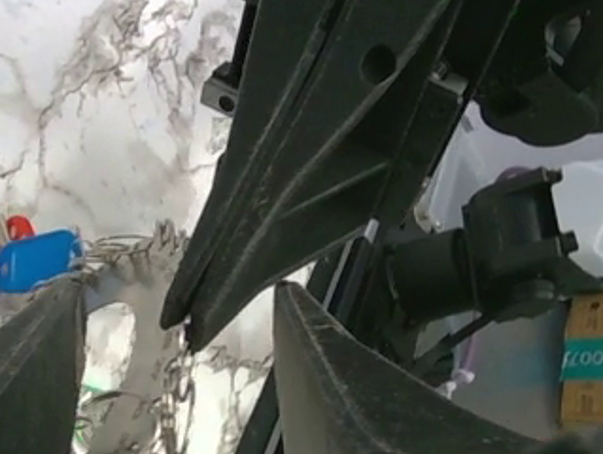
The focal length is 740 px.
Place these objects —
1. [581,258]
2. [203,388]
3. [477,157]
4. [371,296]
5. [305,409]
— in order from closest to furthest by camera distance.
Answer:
[305,409]
[203,388]
[581,258]
[371,296]
[477,157]

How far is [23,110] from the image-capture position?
1.117ft

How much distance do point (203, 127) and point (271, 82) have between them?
279 millimetres

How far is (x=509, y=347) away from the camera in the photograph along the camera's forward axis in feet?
2.484

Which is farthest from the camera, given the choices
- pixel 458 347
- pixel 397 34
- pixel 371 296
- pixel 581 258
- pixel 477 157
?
pixel 477 157

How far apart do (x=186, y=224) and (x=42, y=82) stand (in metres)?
0.113

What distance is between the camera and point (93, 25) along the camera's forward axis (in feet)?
1.304

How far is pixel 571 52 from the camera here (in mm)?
293

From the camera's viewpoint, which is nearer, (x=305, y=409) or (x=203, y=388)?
(x=305, y=409)

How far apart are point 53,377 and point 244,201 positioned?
0.075 metres

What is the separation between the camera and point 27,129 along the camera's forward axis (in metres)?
0.340

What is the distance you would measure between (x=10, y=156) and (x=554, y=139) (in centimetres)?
23.5

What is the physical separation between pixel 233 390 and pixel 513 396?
0.404 metres

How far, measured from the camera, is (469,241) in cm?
53.9

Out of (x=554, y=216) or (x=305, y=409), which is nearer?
(x=305, y=409)

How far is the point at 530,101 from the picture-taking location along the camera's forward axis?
0.295 metres

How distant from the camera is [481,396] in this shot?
0.677 meters

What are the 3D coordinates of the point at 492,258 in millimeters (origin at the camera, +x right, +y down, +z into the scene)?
(126, 20, 514)

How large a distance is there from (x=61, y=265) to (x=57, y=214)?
0.144 ft

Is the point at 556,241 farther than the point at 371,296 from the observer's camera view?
No

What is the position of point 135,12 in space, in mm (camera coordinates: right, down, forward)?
(-100, -128, 431)

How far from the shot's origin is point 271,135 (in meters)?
0.182

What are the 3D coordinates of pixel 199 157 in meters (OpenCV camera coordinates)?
(-0.062, -0.042, 0.443)
